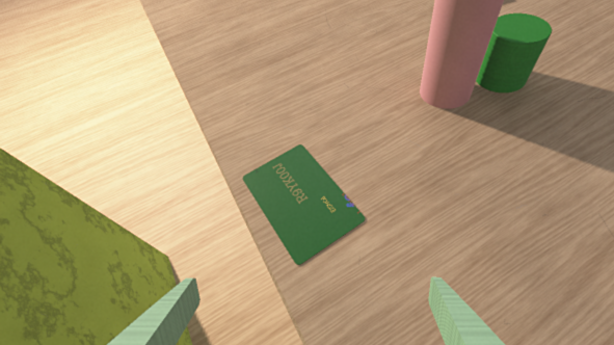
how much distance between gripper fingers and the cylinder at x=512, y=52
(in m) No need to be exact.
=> About 0.22 m straight-line.
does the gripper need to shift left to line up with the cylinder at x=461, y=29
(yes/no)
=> No.
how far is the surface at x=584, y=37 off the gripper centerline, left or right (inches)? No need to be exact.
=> Just about 9 in to the right.
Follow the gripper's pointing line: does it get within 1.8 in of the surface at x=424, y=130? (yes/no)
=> No.
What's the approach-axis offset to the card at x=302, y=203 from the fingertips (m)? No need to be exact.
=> Around 0.09 m forward.
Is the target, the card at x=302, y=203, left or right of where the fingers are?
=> Left, no doubt.
